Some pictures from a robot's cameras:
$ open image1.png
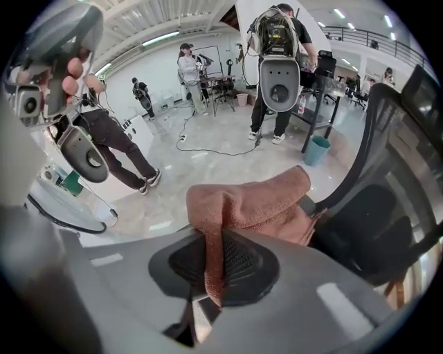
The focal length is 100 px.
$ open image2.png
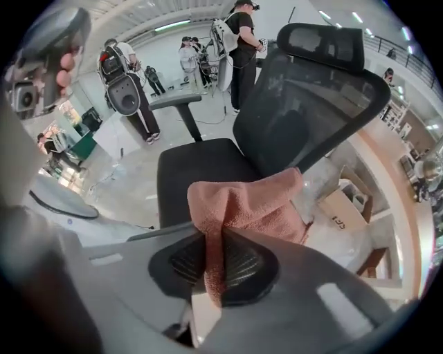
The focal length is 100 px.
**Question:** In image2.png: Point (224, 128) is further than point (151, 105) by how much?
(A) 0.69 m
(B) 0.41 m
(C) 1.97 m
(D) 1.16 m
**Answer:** D

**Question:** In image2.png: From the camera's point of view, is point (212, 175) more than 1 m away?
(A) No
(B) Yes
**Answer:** A

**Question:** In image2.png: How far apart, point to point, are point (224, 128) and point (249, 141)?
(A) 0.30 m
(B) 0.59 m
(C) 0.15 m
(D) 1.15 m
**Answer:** D

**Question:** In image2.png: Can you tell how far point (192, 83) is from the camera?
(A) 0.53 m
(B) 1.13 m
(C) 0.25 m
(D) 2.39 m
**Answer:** D

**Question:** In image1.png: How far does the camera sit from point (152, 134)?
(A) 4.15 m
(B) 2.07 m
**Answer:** B

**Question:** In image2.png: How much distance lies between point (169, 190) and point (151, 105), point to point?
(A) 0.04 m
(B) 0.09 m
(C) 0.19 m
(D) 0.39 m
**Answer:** D

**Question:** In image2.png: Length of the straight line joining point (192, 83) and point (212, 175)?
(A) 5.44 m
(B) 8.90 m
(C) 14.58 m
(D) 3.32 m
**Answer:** D

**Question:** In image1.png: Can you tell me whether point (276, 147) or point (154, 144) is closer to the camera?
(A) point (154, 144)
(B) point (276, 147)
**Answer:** B

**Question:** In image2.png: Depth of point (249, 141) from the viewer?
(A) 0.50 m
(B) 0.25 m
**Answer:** A

